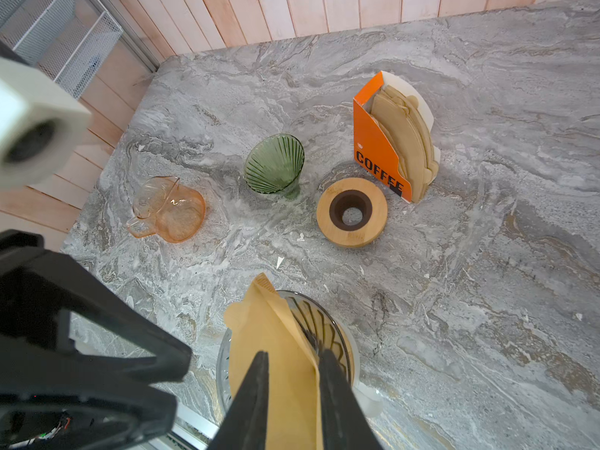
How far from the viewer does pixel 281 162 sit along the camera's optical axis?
1.327 ft

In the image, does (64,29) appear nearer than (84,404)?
No

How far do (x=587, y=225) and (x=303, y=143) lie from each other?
1.274 ft

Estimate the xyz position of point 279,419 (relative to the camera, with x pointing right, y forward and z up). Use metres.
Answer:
(-0.005, 0.064, -0.046)

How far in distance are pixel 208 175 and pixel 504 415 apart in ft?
1.768

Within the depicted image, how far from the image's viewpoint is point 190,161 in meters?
0.540

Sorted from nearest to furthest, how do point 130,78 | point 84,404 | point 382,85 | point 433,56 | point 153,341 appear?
point 84,404 → point 153,341 → point 382,85 → point 433,56 → point 130,78

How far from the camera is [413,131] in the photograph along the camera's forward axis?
31.9 centimetres

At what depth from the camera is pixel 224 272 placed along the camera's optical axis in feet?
1.370

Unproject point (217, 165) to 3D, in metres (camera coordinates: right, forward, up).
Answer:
(-0.171, 0.511, 0.115)

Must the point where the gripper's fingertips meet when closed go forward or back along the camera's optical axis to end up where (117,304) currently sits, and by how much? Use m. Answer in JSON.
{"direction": "forward", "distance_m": 0.020}

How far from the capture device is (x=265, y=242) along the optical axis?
414 mm

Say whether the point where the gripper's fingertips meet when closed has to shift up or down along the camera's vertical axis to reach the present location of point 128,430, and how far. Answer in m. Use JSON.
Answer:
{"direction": "down", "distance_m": 0.025}

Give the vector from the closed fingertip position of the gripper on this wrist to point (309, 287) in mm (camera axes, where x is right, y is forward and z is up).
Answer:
(16, 272, -36)

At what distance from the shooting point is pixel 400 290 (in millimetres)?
330

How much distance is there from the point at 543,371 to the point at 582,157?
247 millimetres

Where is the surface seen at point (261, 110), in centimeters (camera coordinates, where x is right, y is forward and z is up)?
(-8.2, 52.7, 22.8)

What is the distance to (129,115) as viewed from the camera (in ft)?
2.444

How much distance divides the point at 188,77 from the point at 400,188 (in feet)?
2.044

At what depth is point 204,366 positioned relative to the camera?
1.224ft

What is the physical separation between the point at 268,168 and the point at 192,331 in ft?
0.890

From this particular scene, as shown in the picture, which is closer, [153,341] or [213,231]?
[153,341]

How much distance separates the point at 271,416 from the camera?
0.065 meters

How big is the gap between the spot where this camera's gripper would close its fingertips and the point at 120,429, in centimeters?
6.9

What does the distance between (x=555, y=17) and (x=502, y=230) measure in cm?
34.7

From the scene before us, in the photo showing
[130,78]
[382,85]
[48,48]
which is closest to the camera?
[382,85]
